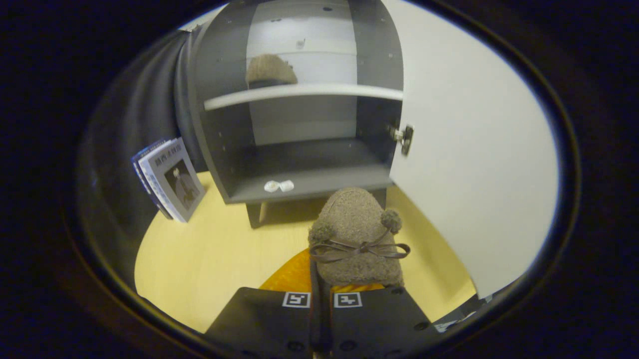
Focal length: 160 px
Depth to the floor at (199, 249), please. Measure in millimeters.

284

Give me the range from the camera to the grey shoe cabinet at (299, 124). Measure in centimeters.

48.3

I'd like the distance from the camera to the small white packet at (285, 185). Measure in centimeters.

30.0

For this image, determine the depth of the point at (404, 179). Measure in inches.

10.8

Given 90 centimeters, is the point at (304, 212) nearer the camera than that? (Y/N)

Y

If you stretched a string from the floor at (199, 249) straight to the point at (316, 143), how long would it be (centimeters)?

47.6

